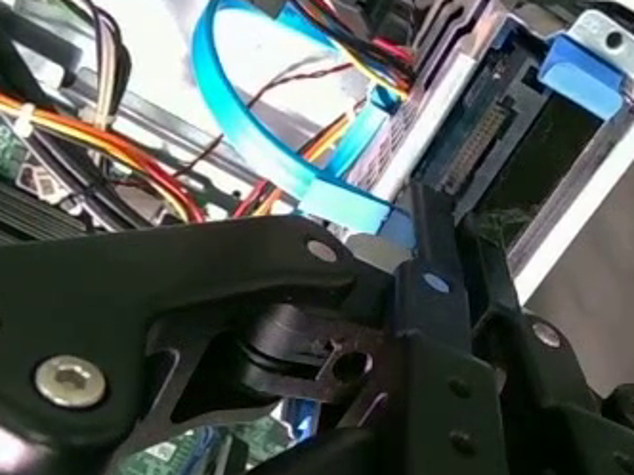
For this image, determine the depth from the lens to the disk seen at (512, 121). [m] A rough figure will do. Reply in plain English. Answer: Relative to the camera, the disk seen at (512, 121) sits at a depth of 0.16 meters.
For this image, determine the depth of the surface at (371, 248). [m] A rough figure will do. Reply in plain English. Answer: Relative to the camera, the surface at (371, 248) sits at a depth of 0.13 meters.
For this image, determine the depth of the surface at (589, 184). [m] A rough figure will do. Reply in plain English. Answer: Relative to the camera, the surface at (589, 184) sits at a depth of 0.16 meters.
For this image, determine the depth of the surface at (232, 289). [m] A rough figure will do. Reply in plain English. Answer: Relative to the camera, the surface at (232, 289) sits at a depth of 0.10 meters.
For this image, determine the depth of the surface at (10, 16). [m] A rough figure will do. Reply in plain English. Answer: Relative to the camera, the surface at (10, 16) sits at a depth of 0.31 meters.
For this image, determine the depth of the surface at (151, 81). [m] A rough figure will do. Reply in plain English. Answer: Relative to the camera, the surface at (151, 81) sits at a depth of 0.32 meters.
